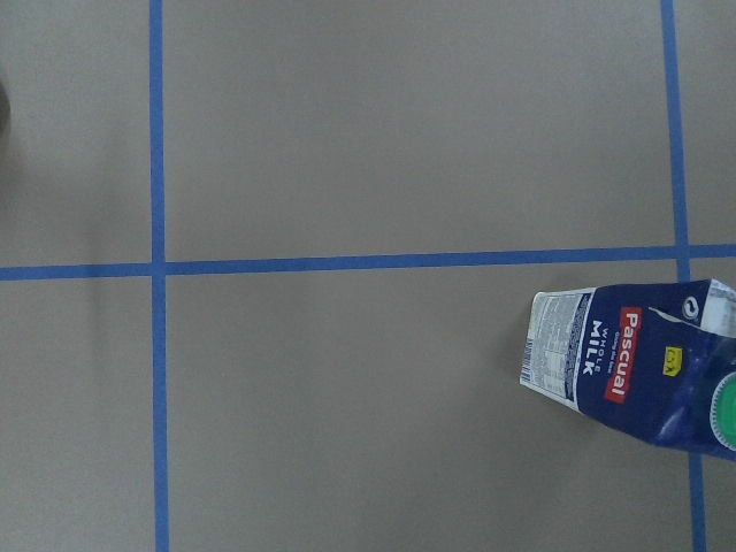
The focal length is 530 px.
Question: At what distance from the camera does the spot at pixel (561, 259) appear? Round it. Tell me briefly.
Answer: Around 41 cm.

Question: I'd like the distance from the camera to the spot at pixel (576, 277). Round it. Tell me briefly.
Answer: About 41 cm from the camera.

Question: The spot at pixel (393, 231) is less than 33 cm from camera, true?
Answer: No.

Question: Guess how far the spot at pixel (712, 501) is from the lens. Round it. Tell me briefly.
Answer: Approximately 40 cm.

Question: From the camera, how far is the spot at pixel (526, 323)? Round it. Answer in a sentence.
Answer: I'd estimate 41 cm.

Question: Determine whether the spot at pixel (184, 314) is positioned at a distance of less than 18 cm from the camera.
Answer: No.

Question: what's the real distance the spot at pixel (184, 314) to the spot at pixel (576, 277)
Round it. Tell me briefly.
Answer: About 30 cm apart.

